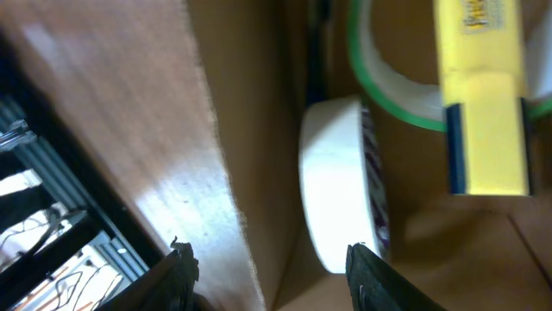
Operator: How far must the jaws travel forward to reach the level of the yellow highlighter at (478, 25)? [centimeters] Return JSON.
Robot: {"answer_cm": 4.3}
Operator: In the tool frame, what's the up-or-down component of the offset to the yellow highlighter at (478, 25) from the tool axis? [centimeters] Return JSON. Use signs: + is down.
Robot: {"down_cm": -7.2}
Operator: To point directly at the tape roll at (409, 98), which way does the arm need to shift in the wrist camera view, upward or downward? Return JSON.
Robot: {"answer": "up"}
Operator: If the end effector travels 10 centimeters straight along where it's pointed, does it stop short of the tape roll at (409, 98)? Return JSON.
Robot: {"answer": false}
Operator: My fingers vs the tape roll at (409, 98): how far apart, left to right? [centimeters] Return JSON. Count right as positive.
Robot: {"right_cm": 6.1}
